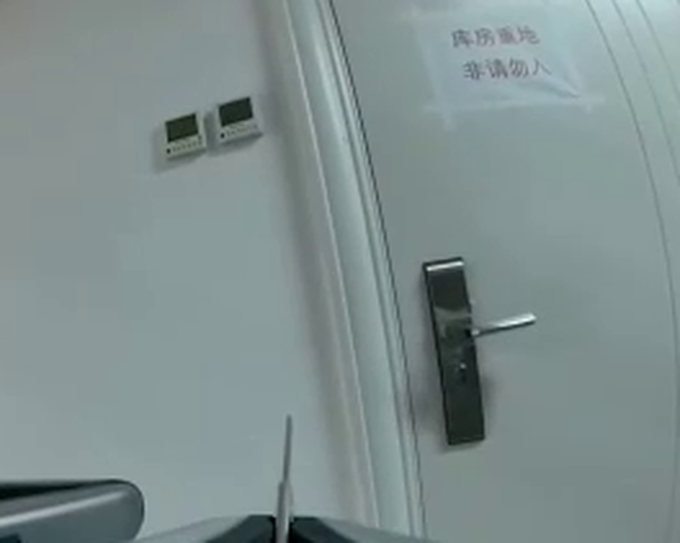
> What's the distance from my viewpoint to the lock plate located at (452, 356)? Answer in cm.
65.0 cm or so.
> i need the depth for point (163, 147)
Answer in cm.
Looks like 69.3 cm.
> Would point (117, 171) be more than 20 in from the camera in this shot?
yes
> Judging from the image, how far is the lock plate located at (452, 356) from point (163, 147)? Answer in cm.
Best guess: 65.1 cm.
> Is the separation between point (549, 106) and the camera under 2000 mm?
yes
